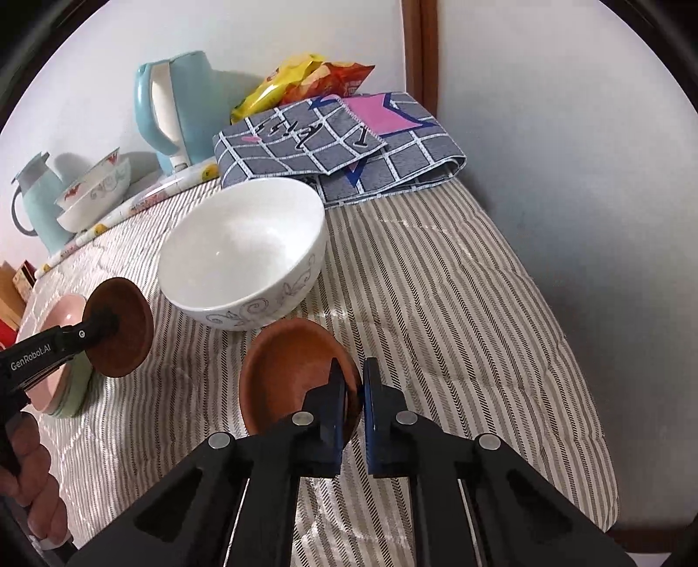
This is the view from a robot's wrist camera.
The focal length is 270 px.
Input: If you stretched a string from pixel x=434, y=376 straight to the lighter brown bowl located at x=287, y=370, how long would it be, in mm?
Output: 89
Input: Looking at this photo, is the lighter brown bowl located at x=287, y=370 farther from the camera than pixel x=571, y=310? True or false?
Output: false
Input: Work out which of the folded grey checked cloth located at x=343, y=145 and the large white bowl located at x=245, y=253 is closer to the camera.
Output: large white bowl
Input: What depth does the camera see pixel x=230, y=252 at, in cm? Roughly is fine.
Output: 20
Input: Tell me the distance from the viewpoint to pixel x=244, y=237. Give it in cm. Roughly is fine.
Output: 20
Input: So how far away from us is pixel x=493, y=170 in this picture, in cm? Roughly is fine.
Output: 36
